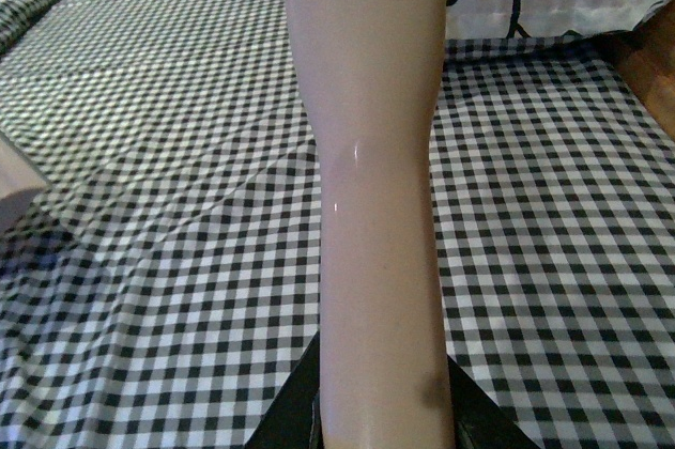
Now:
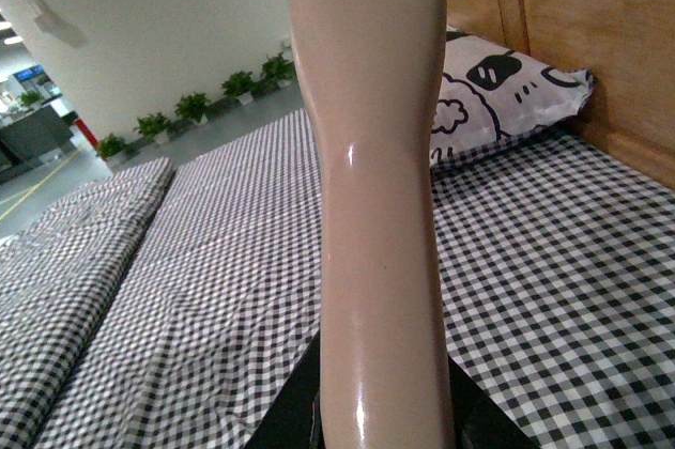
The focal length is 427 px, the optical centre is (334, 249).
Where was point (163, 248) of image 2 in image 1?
[43, 60]
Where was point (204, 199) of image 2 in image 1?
[116, 9]
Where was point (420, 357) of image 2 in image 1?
moved
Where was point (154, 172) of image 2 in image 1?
out of view
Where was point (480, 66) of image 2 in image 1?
out of view
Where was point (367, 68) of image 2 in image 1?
moved
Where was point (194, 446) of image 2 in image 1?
out of view
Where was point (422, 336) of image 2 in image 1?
on the gripper
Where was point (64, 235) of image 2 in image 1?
out of view
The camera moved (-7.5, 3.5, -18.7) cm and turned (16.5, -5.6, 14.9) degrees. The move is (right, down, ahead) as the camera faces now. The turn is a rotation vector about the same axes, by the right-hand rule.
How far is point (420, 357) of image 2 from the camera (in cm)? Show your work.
Same point in image 1: it moved, so can't triangulate
Estimated depth ≈ 7.2 cm
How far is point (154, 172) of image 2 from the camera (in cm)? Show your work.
Same point in image 1: out of view, so can't triangulate
Estimated depth ≈ 142.2 cm
